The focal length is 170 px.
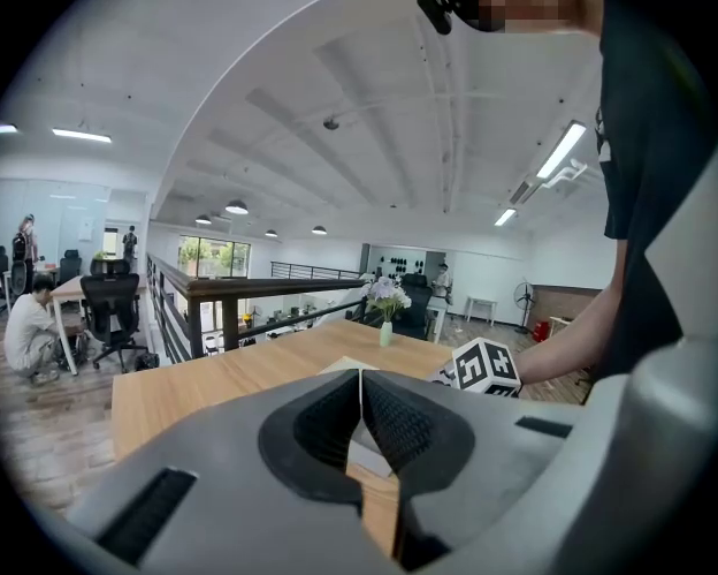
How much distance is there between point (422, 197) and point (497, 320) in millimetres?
4335

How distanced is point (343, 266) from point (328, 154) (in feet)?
11.488

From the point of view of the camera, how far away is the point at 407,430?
0.205ft

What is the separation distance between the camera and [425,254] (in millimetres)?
5310

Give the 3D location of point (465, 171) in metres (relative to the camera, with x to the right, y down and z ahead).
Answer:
(2.269, -2.483, 2.943)

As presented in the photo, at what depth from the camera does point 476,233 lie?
461.3cm

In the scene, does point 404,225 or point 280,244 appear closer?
point 404,225

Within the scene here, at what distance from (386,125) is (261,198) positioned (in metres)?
4.546

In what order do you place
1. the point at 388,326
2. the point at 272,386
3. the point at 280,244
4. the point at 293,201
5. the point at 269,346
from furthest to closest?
the point at 280,244, the point at 293,201, the point at 388,326, the point at 269,346, the point at 272,386

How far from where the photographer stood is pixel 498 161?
2284mm

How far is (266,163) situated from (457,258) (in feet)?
19.265

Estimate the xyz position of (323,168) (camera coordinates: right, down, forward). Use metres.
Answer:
(-0.892, -3.000, 3.843)

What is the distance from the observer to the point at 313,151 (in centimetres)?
318.7

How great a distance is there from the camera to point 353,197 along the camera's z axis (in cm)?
524.5

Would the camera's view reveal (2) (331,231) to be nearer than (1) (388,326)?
No

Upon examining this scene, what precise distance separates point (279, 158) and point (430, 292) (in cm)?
443.7

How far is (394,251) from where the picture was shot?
5.662 m

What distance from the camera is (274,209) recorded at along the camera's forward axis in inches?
225.44

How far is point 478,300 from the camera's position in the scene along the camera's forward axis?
454.3 cm

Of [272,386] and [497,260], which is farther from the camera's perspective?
[497,260]

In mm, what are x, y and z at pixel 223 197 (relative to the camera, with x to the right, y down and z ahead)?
(-4333, -2866, 4365)

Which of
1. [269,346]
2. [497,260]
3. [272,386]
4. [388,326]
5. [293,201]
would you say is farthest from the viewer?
[293,201]

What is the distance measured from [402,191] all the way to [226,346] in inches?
201.97
